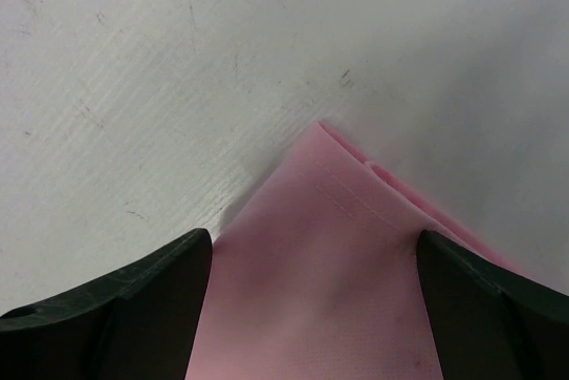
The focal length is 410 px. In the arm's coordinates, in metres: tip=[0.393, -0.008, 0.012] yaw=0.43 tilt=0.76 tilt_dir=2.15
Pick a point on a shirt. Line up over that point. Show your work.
Shirt: at (316, 289)
Going straight down, the gripper lands at: (307, 231)
Error right in the picture ≈ 0.004 m
Error up in the picture ≈ -0.022 m
Picture right, in the arm's axes = (cos(yaw), sin(yaw)) = (cos(0.43), sin(0.43)) = (0.909, 0.417)
Picture up, in the arm's axes = (-sin(yaw), cos(yaw)) = (-0.417, 0.909)
Move = error right × picture right + error up × picture up = 0.004 × (0.909, 0.417) + (-0.022) × (-0.417, 0.909) = (0.013, -0.018) m
New position = tip + move = (0.393, -0.008) + (0.013, -0.018) = (0.406, -0.026) m
Length of the move = √(0.013² + (-0.018)²) = 0.022 m
Already lined up (within 0.02 m)? 0.022 ≥ 0.02, so no
